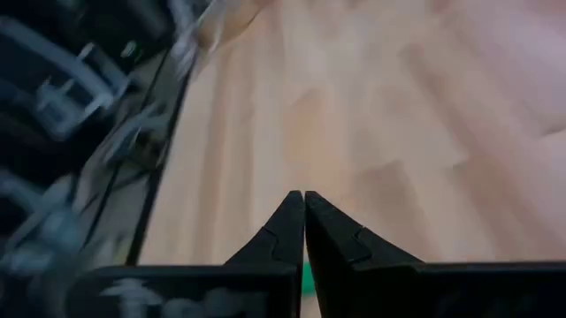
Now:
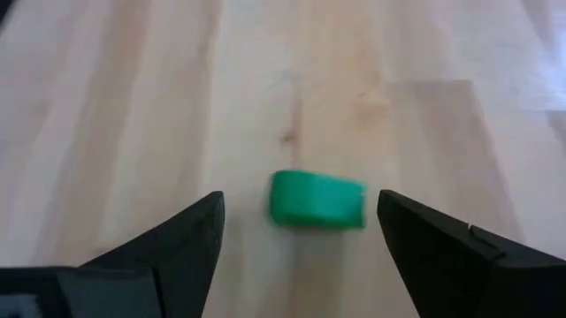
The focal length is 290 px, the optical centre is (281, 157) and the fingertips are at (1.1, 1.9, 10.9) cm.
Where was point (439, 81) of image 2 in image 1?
[379, 166]
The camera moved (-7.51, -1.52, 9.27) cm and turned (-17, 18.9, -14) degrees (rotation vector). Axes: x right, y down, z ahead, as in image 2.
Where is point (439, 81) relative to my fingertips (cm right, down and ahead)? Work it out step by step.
Same point in image 1: (379, 166)
Lens distortion: small
Without the rotation = (379, 166) rotated by (17, -18.9, 14) degrees = (287, 92)
Parallax in x = 287 - 439 = -152 px
Pixels from centre = 287 - 281 = 6 px
Depth = (focal length * move right - pixels from centre * move ahead) / parallax = (290 * (-7.51) - 6 * 9.27) / (-152) = (-2177.9 - 55.62) / (-152) = -2233.52 / (-152) = 14.7 cm
Right of the camera = (x - centre x) * depth / focal length = (439 - 281) * 14.7 / 290 = 8.0 cm
Down from the camera = (y - centre y) * depth / focal length = (81 - 157) * 14.7 / 290 = -3.9 cm
Offset = (right, down, depth) - fingertips = (8.0, -3.9, 14.7) - (1.1, 1.9, 10.9) = (6.9, -5.8, 3.8) cm
Between the fingers? no
